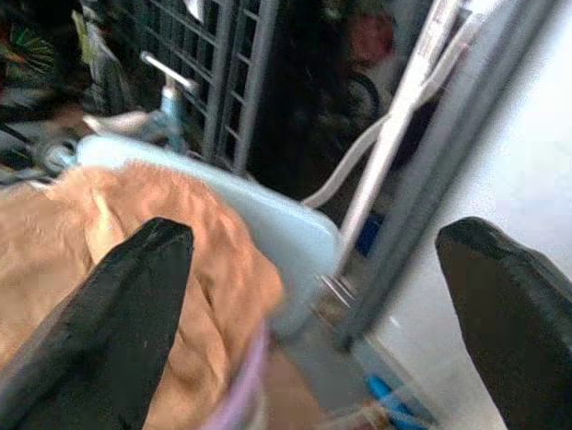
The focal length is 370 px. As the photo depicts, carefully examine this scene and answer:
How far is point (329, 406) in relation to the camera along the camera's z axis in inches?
35.61

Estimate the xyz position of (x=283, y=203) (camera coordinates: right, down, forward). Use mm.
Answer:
(-4, -14, 444)

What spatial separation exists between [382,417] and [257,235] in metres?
0.670

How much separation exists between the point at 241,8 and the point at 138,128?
0.493m

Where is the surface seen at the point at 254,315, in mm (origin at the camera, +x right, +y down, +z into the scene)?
(-29, 92, 349)

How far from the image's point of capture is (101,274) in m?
0.069

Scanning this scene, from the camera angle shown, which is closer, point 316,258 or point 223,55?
point 316,258

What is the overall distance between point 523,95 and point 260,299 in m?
0.582

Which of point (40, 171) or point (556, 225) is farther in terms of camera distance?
point (40, 171)

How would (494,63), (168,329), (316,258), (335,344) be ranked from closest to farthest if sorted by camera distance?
(168,329), (316,258), (494,63), (335,344)

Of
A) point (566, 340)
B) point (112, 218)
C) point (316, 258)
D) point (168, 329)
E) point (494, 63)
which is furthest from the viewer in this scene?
point (494, 63)

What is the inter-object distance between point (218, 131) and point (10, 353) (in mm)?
1112

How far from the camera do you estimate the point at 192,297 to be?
1.054ft

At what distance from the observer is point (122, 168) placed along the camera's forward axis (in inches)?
15.45

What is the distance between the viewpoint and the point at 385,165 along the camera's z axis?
0.959 metres

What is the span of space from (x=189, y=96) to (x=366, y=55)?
0.660 metres

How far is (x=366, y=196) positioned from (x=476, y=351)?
37.61 inches

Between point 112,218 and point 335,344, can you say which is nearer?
point 112,218

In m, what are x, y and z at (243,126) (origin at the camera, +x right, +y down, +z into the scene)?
(-0.136, -0.280, 1.190)

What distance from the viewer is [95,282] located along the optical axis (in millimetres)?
67

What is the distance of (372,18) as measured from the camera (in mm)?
902

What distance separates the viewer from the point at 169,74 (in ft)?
4.012

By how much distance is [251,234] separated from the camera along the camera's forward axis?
1.498 feet
